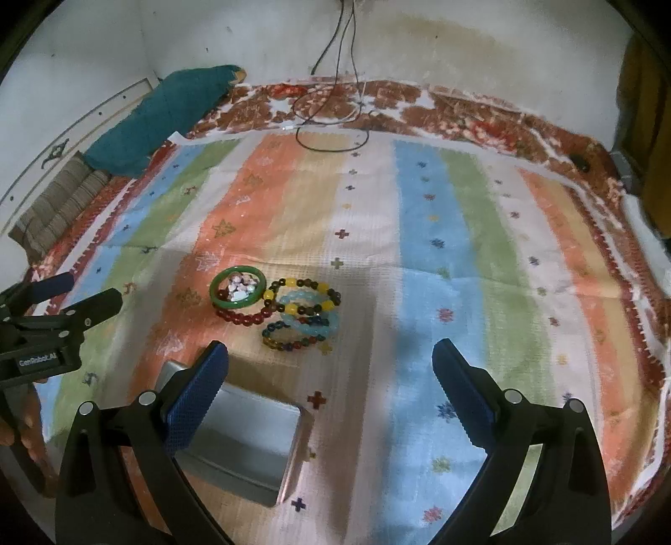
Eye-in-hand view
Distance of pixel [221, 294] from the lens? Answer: 12.0 inches
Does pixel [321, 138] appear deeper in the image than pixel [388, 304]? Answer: yes
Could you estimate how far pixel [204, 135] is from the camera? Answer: 24.5 inches
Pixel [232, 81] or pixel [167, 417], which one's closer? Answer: pixel [167, 417]
